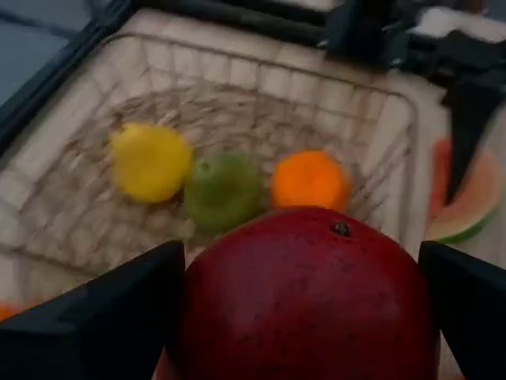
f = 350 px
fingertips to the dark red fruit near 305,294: 32 mm
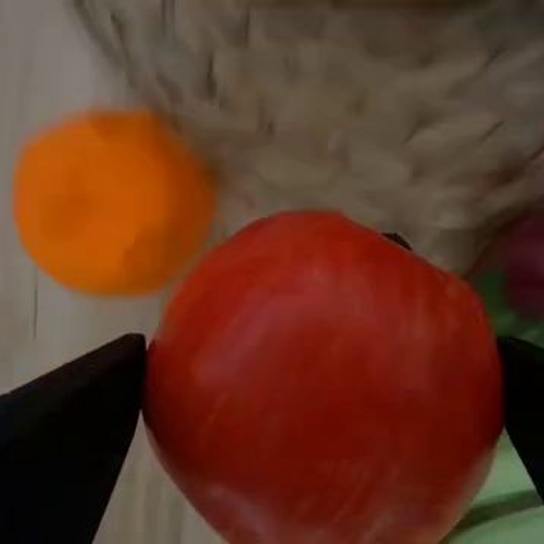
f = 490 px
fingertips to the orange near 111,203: 96 mm
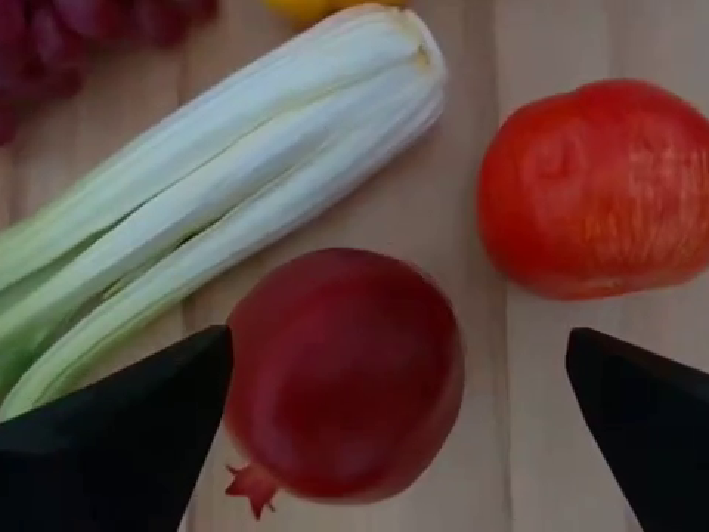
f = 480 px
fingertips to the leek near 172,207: 109 mm
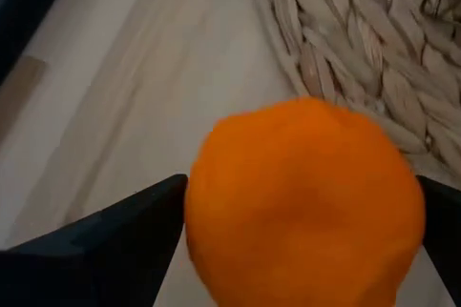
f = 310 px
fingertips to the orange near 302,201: 37 mm
